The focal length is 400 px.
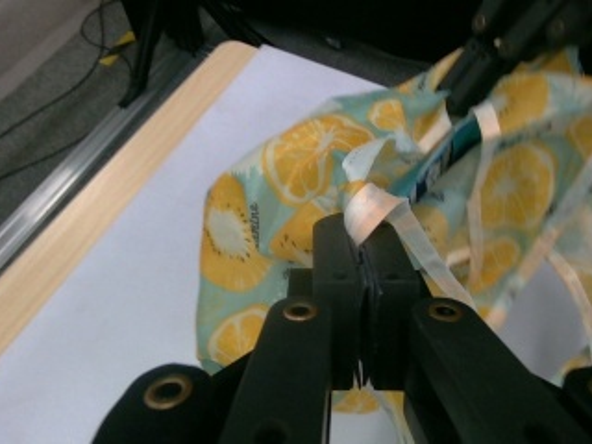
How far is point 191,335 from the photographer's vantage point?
1.226 feet

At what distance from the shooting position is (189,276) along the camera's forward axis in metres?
0.401

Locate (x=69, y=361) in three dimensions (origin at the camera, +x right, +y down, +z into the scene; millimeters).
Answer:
(-202, 125, 363)

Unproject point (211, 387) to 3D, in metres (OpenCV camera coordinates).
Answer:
(-0.012, 0.024, 0.058)

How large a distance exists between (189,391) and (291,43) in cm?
156.6

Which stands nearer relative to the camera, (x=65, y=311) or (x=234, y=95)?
(x=65, y=311)

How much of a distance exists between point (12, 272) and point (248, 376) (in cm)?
45.6

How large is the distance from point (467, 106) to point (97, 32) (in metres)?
1.682

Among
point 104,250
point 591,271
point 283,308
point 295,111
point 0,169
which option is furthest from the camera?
point 0,169

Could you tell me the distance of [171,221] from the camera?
43.1cm

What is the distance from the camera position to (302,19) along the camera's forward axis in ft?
4.537

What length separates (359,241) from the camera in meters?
0.099

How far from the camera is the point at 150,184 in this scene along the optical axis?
0.454 meters

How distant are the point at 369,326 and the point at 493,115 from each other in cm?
13.3

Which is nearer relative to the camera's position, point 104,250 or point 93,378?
point 93,378

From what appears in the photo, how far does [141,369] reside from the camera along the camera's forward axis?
36.0 cm

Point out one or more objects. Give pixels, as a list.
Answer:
- bag [511,174]

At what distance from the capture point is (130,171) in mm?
473
